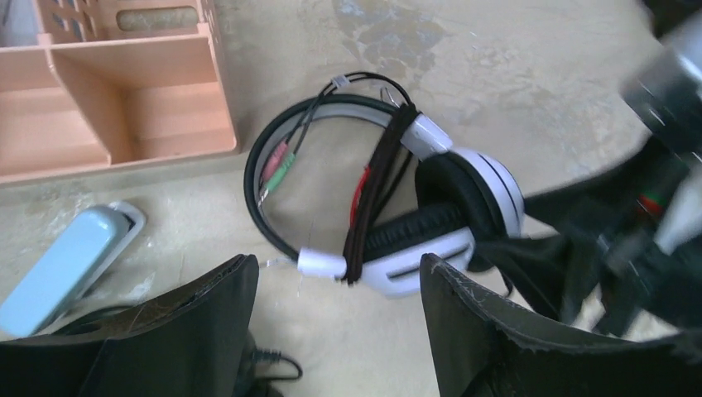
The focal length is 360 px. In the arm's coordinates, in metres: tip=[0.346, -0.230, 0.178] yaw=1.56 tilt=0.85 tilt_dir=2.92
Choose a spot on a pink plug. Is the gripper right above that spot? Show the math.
Pink plug: pixel (276, 156)
Spot straight below the gripper: (302, 230)
Gap right in the image ≈ -0.023 m
Gap up in the image ≈ 0.061 m
Image right, in the arm's axes = (cos(yaw), sin(yaw)) = (cos(1.56), sin(1.56)) = (0.011, 1.000)
Image up, in the arm's axes = (-sin(yaw), cos(yaw)) = (-1.000, 0.011)
Move = gap right × image right + gap up × image up = -0.023 × (0.011, 1.000) + 0.061 × (-1.000, 0.011) = (-0.061, -0.022) m
Target = tip + move = (0.346, -0.230) + (-0.061, -0.022) = (0.285, -0.252) m
Length of the move = √((-0.061)² + (-0.022)²) = 0.065 m
Lined up (within 0.02 m)? 0.065 ≥ 0.02, so no
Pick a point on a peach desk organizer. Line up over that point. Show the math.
Peach desk organizer: pixel (115, 98)
Spot straight below the gripper: (302, 230)
Gap right in the image ≈ -0.139 m
Gap up in the image ≈ 0.100 m
Image right, in the arm's axes = (cos(yaw), sin(yaw)) = (cos(1.56), sin(1.56)) = (0.011, 1.000)
Image up, in the arm's axes = (-sin(yaw), cos(yaw)) = (-1.000, 0.011)
Move = gap right × image right + gap up × image up = -0.139 × (0.011, 1.000) + 0.100 × (-1.000, 0.011) = (-0.102, -0.138) m
Target = tip + move = (0.346, -0.230) + (-0.102, -0.138) = (0.244, -0.368) m
Length of the move = √((-0.102)² + (-0.138)²) = 0.172 m
Lined up to begin with (within 0.02 m)? 0.172 ≥ 0.02, so no
